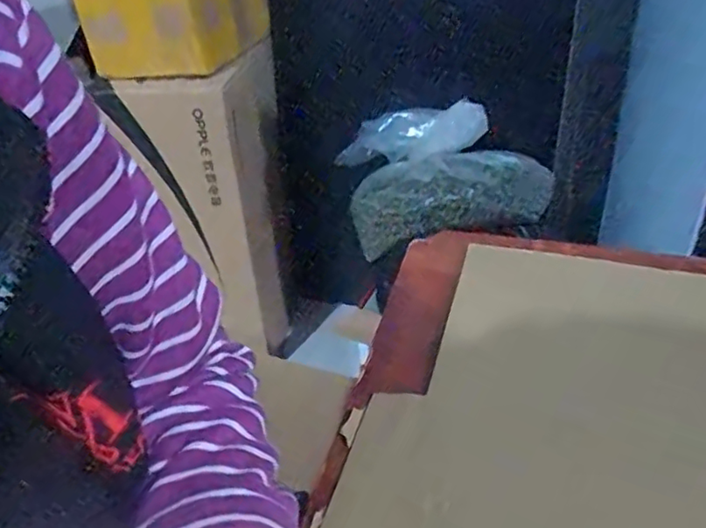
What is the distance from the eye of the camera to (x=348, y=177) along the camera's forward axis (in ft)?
3.235

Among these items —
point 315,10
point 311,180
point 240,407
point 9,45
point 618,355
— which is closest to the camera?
point 9,45

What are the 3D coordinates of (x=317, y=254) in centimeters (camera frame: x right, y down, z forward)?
(-6.2, -1.6, 105.6)

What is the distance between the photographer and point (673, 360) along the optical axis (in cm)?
41.4

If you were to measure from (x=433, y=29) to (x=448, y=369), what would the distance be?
0.495 metres

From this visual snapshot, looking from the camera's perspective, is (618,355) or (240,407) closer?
(240,407)

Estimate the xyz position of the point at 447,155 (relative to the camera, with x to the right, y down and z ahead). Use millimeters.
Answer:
(148, -171, 968)

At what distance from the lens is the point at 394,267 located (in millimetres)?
939

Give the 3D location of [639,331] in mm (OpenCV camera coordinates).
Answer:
(202, 48, 435)

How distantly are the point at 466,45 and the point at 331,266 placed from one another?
0.426 m

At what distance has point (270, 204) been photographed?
106.6 centimetres

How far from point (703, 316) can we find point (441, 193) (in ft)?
1.581

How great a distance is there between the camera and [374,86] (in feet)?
3.047

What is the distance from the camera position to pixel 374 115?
965mm

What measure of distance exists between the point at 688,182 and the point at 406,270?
40.4cm

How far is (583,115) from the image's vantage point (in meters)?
0.816

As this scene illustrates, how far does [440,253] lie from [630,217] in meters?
0.438

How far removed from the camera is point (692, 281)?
48.4 cm

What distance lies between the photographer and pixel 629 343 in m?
0.427

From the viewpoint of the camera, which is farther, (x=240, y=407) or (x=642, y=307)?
(x=642, y=307)

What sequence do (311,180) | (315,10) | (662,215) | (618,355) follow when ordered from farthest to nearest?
1. (311,180)
2. (315,10)
3. (662,215)
4. (618,355)

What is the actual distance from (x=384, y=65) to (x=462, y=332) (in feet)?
1.780
